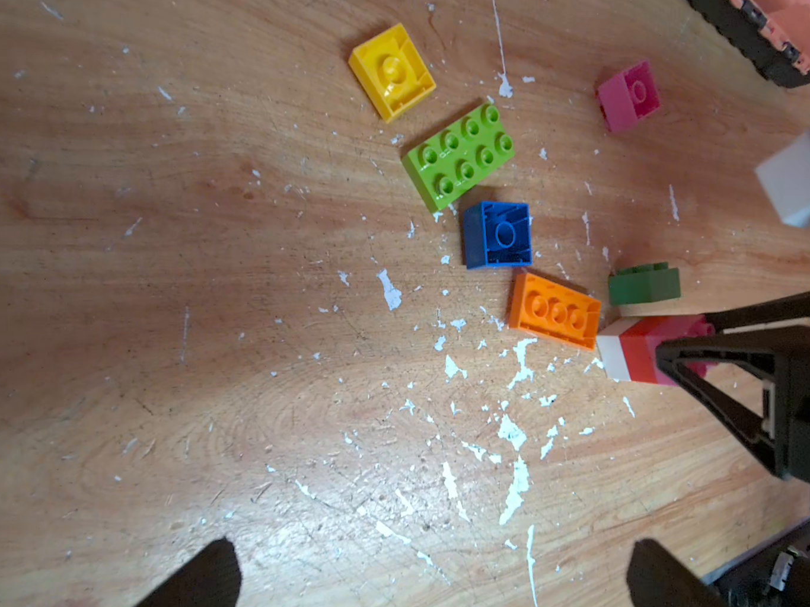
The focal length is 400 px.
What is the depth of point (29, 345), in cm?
14.3
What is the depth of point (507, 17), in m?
0.243
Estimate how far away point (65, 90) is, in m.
0.148
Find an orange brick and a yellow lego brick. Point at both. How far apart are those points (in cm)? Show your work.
Orange brick: pixel (552, 311), depth ~ 24.3 cm
Yellow lego brick: pixel (386, 64), depth ~ 19.5 cm
Gap across the image ~ 14.6 cm
Depth gap = 24.3 - 19.5 = 4.8 cm
Total distance = sqrt(gap across the image**2 + depth gap**2) = sqrt(14.6**2 + 4.8**2) = 15.4 cm
